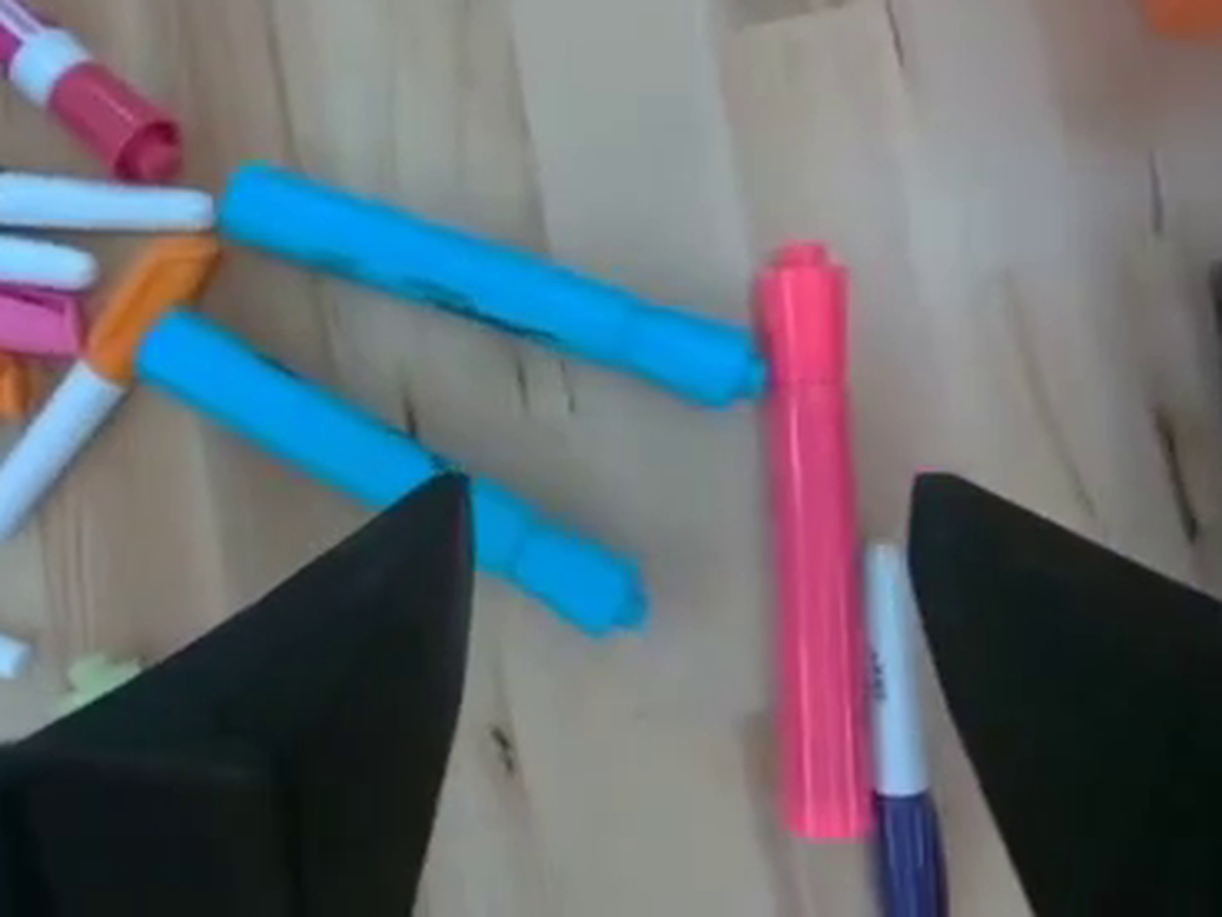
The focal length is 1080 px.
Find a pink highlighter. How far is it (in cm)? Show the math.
Position in the image: (825, 729)
Endpoints: (801, 243), (828, 838)
Apparent span = √((828 − 801)² + (838 − 243)²) = 596 px
Actual span ≈ 12.2 cm
Distance = focal length × actual span / apparent span = 1080 × 12.2 / 596 = 22.1 cm
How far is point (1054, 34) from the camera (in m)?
0.23
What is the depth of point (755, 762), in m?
0.23
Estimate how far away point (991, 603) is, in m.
0.09
